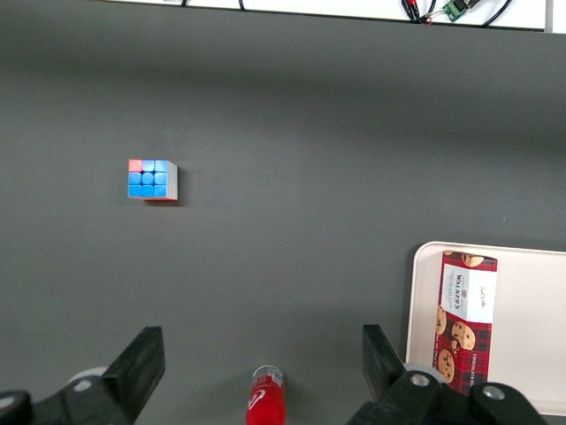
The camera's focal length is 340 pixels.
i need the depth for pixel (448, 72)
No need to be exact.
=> around 0.57 m
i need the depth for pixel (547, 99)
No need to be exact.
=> around 0.58 m
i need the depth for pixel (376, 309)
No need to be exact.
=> around 0.56 m
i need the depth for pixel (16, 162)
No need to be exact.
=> around 0.54 m
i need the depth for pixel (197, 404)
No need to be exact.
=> around 0.54 m
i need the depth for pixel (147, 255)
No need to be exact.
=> around 0.55 m
